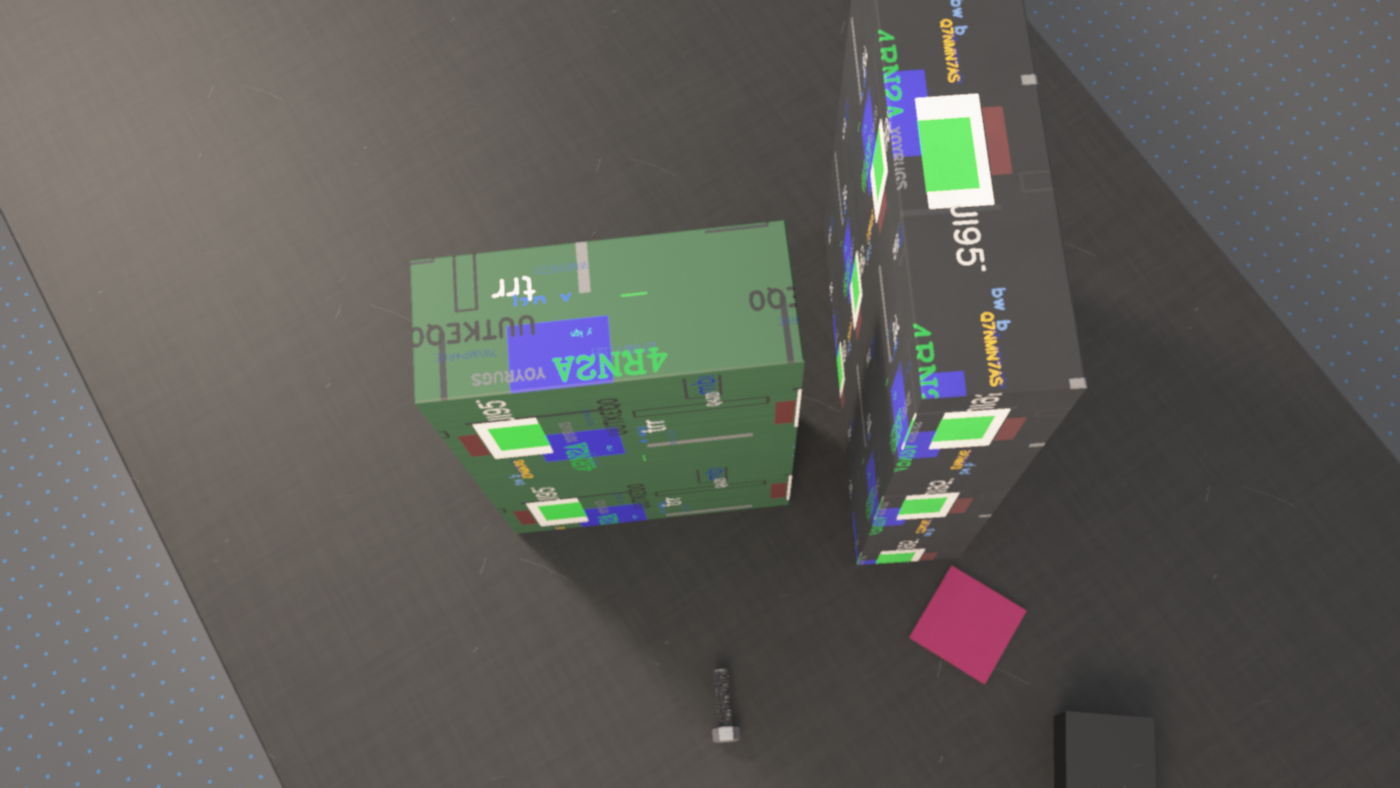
> The box at pixel <615, 373> is it farther from camera than the bolt at pixel <724, 710>? Write 1 for yes and 0 for no.
0
> The surface at <914, 338> and the surface at <321, 380>: how much farther off is the second one?
31.6 cm.
> Could you tell me how far apart the bolt at pixel <724, 710> and the tile at pixel <967, 624> really are?
14.1 cm.
> From where this photo was taken, how far away is the tile at pixel <967, 624>?
71.3 cm.
> Estimate how far the surface at <694, 215> lies from the surface at <727, 677> in the physical scene.
28.1 cm.
> Can you tell me which is farther away, the surface at <694, 215> or the surface at <621, 491>?
The surface at <694, 215>.
> Distance of the surface at <902, 530> from the lens?
65.0 cm.
> Camera-to-surface at <727, 677> range?
70.5 cm.
